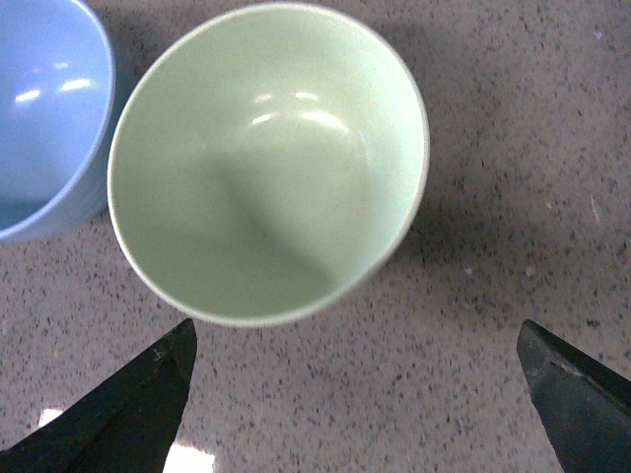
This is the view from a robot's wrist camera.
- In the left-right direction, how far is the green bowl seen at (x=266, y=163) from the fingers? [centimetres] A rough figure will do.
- Left 4 centimetres.
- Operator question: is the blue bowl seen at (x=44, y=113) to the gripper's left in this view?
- Yes.
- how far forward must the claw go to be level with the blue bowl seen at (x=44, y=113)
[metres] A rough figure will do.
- 0.18 metres.
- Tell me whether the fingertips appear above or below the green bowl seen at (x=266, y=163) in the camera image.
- Below.
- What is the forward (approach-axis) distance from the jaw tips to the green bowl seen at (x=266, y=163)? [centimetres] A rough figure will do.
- 13 centimetres.
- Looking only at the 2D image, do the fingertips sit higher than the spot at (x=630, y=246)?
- No.
